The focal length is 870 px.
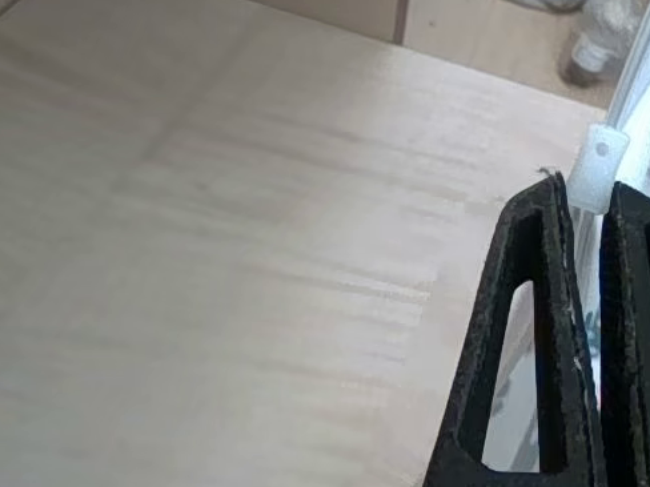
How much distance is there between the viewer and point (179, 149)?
0.372m

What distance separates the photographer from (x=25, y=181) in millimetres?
359

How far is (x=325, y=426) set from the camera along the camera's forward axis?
0.295 m

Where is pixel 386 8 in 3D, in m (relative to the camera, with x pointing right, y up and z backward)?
(0.030, 0.109, -0.406)

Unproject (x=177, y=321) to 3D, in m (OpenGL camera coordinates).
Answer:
(-0.049, -0.027, -0.321)

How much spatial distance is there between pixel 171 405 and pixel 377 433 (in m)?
0.068

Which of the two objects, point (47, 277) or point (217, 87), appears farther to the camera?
point (217, 87)

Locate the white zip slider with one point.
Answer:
(602,159)

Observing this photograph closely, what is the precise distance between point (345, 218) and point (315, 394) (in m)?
0.078

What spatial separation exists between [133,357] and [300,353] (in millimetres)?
55

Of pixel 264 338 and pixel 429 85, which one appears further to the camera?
pixel 429 85

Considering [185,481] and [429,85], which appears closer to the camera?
[185,481]

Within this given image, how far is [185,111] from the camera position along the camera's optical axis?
38.5 centimetres

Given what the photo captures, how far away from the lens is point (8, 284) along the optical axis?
0.329 meters

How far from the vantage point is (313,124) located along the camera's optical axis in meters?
0.382

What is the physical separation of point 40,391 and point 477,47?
138.0 centimetres

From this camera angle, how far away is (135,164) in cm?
36.6

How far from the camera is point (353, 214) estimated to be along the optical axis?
0.352 metres
